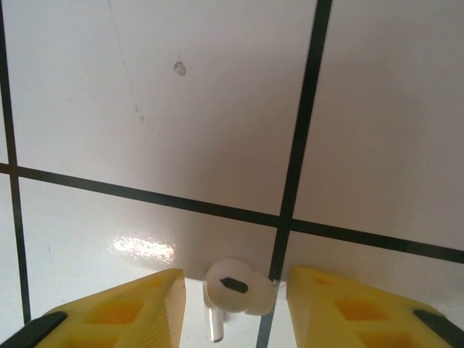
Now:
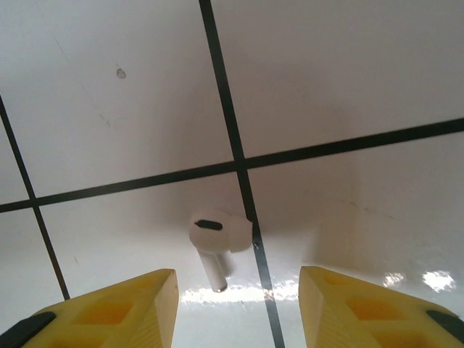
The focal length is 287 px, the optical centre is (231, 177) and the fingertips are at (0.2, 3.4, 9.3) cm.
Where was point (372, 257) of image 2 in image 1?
out of view
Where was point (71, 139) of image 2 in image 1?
[85, 117]
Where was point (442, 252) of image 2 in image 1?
out of view
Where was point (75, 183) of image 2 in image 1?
[71, 167]
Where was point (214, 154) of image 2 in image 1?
[259, 202]
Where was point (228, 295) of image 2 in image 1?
[221, 346]
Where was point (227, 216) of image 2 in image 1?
[249, 271]
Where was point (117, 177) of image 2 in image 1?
[128, 181]
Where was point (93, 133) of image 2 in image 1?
[117, 122]
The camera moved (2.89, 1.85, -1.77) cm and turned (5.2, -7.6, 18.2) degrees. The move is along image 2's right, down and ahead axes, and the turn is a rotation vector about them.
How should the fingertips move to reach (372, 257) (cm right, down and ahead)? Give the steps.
In image 1: out of view, so can't triangulate
Depth ≈ 9.5 cm
Right of the camera = (x - centre x) * depth / focal length = (372 - 231) * 9.5 / 287 = 4.7 cm
Down from the camera = (y - centre y) * depth / focal length = (257 - 177) * 9.5 / 287 = 2.6 cm
Offset = (right, down, depth) - fingertips = (4.7, 2.6, 9.5) - (0.2, 3.4, 9.3) = (4.5, -0.8, 0.2) cm
Between the fingers? maybe
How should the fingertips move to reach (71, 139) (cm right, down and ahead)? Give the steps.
In image 1: (85, 117)
Lens distortion: small
With the camera's turn undone = (85, 117) rotated by (-5.2, 7.6, -18.2) degrees = (124, 185)
Disparity in x = 124 - 71 = 53 px
Pixels from centre = 124 - 231 = -107 px
Depth = (focal length * move right - pixels from centre * move ahead) / disparity = (287 * 2.89 - (-107) * (-1.77)) / 53 = (829.43 - 189.39) / 53 = 640.04 / 53 = 12.1 cm
Right of the camera = (x - centre x) * depth / focal length = (71 - 231) * 12.1 / 287 = -6.7 cm
Down from the camera = (y - centre y) * depth / focal length = (139 - 177) * 12.1 / 287 = -1.6 cm
Offset = (right, down, depth) - fingertips = (-6.7, -1.6, 12.1) - (0.2, 3.4, 9.3) = (-6.9, -5.0, 2.8) cm
Between the fingers? no
